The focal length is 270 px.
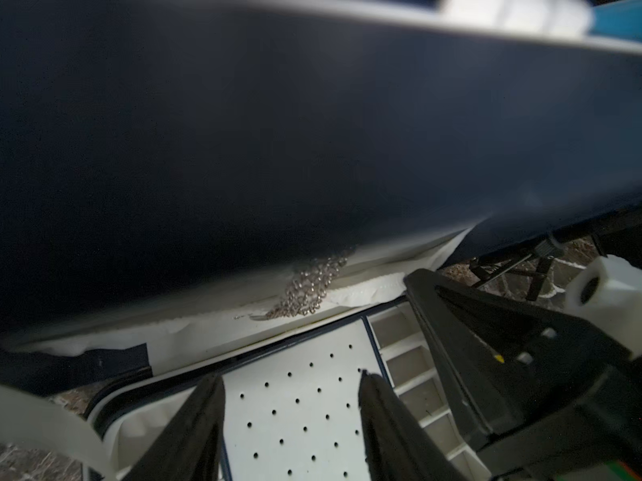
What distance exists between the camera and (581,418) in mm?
95

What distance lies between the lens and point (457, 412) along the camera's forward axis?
0.421ft

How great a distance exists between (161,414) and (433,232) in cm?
18.2

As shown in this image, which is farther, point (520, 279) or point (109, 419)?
point (520, 279)

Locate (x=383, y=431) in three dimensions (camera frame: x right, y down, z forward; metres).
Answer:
(0.017, 0.050, 0.079)

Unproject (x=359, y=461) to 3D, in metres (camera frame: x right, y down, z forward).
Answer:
(0.021, 0.122, 0.166)

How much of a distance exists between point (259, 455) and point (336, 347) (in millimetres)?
72

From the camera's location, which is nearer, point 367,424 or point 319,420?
point 367,424

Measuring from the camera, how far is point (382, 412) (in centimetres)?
8.2

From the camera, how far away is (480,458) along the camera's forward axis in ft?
0.404

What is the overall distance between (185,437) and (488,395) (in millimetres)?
109

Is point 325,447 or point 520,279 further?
point 520,279

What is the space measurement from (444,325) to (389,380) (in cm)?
8.1

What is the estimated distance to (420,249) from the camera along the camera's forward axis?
0.542ft

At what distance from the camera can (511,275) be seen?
0.370 meters

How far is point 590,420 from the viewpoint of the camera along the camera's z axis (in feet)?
0.308

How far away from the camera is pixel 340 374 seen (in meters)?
0.179

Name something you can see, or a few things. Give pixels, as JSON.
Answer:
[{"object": "jewelry chain", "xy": [307, 287]}]
